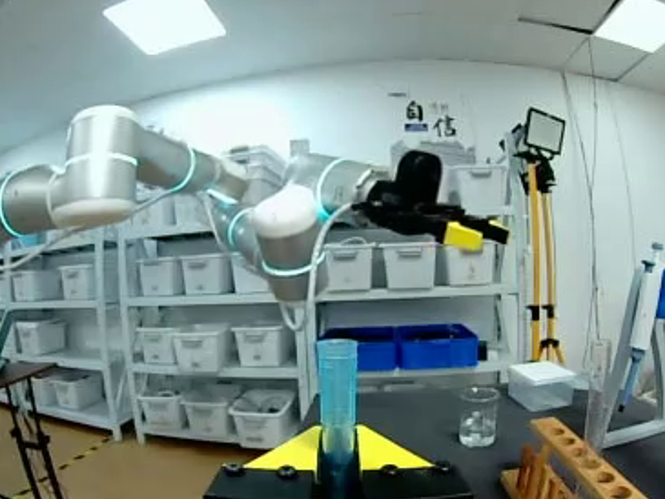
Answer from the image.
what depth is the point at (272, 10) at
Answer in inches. 79.2 inches.
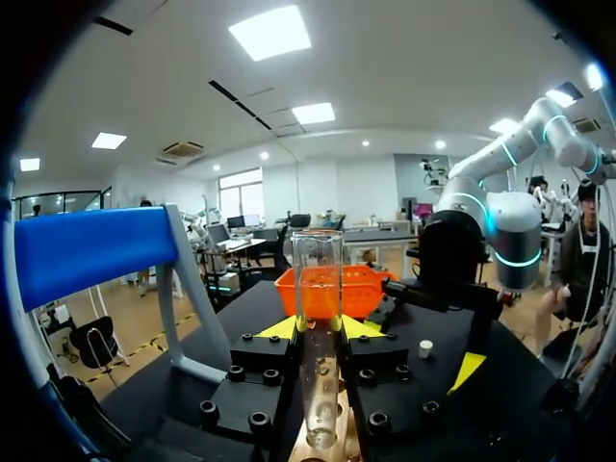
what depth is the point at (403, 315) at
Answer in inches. 16.7 inches.
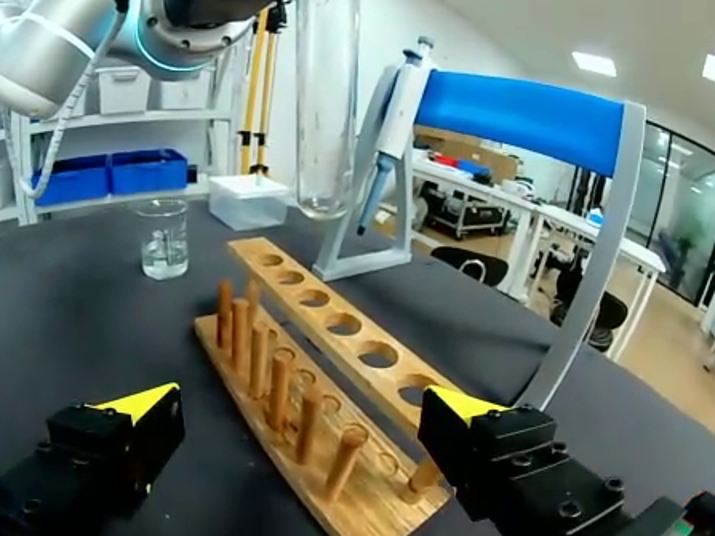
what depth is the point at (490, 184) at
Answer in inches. 74.0 inches.
